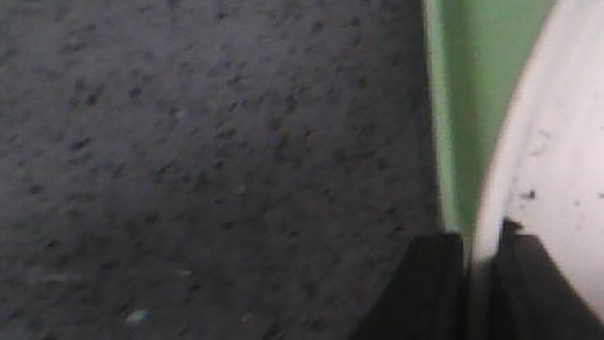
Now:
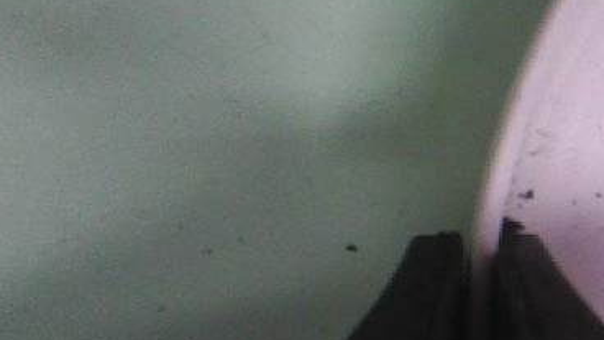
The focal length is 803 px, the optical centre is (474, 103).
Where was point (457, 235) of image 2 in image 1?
on the gripper
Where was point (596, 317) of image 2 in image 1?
on the gripper
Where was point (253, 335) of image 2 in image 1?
out of view
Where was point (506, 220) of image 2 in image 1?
on the gripper
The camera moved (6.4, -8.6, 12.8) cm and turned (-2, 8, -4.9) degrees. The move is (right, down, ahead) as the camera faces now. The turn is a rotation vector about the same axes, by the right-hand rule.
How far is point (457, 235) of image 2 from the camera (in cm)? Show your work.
Match in image 1: it moves with the camera, so can't triangulate
Estimated depth ≈ 11.9 cm
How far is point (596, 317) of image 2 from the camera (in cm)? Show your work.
Match in image 1: it moves with the camera, so can't triangulate
Estimated depth ≈ 9.4 cm
